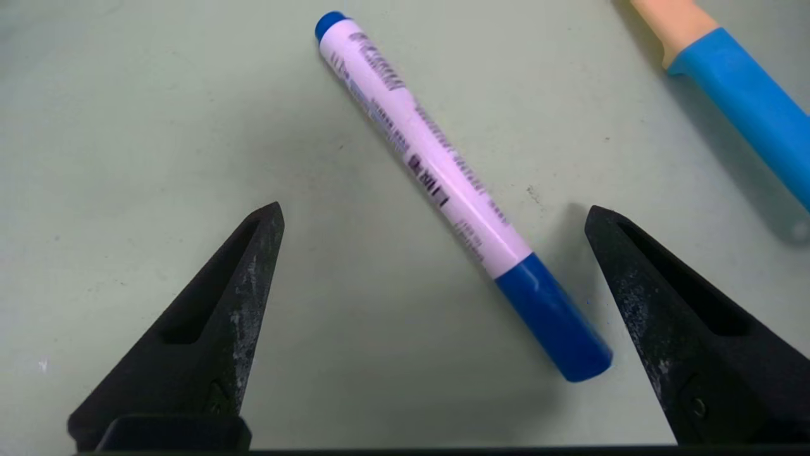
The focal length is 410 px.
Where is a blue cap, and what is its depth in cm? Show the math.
Location: (578, 350)
Edge pixels: (515, 266), (596, 375)
Apparent size = sqrt((596 - 515)^2 + (375 - 266)^2) = 136 px
True size: about 4.0 cm
Distance = focal length * true size / apparent size = 410 * 4.0 / 136 = 12.1 cm
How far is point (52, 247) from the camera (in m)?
0.168
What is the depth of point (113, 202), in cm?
16.5
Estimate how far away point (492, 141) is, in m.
0.141
